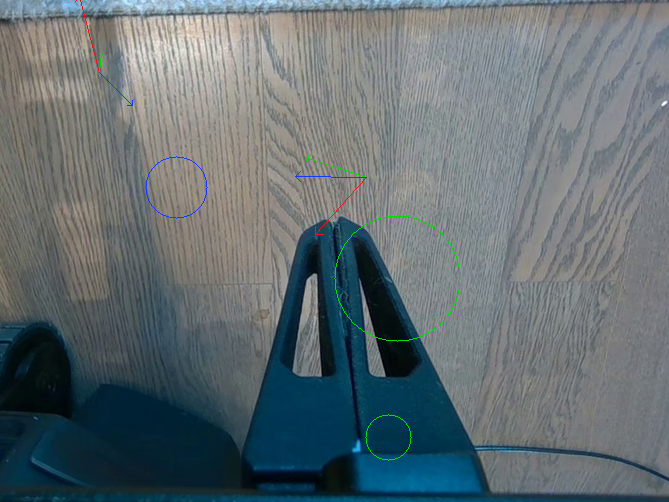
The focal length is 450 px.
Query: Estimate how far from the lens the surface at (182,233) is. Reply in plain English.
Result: The camera is 46.3 cm from the surface at (182,233).
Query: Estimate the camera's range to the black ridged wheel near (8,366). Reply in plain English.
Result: The black ridged wheel near (8,366) sits about 40.7 cm away.
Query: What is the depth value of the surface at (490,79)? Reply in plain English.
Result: About 41.4 cm.
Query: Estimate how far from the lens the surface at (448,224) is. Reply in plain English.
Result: I'd say 46.7 cm.
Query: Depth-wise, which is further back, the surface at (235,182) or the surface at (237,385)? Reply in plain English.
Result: The surface at (237,385).
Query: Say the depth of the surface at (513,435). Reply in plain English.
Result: Maybe 58.1 cm.
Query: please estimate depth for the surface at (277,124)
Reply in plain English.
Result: The surface at (277,124) sits about 42.3 cm away.
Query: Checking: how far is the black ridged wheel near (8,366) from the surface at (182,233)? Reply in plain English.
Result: They're about 20.9 cm apart.
